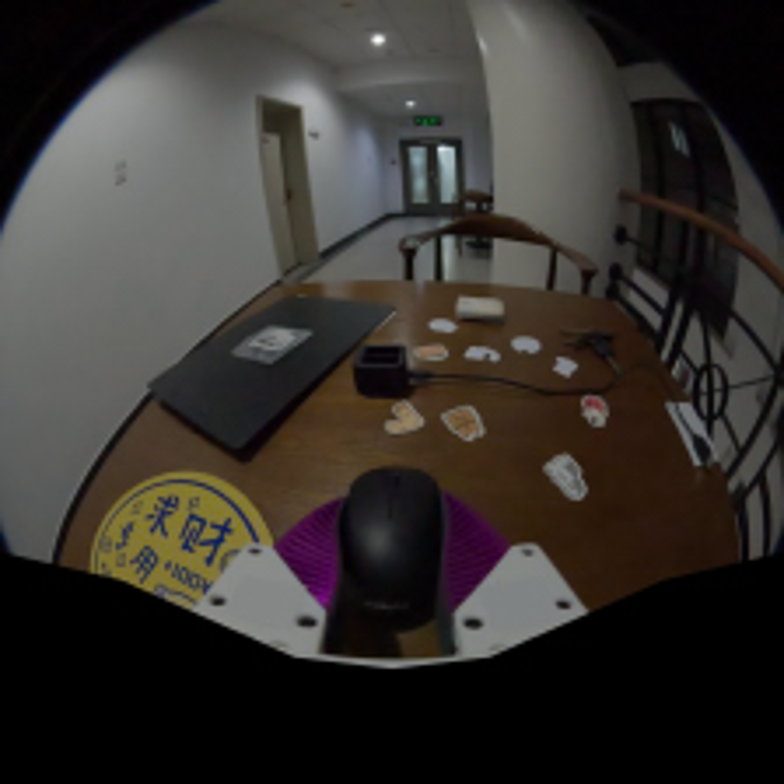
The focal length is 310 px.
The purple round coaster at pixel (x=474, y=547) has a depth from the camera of 0.104 m.
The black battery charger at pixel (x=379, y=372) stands 0.032 m high.
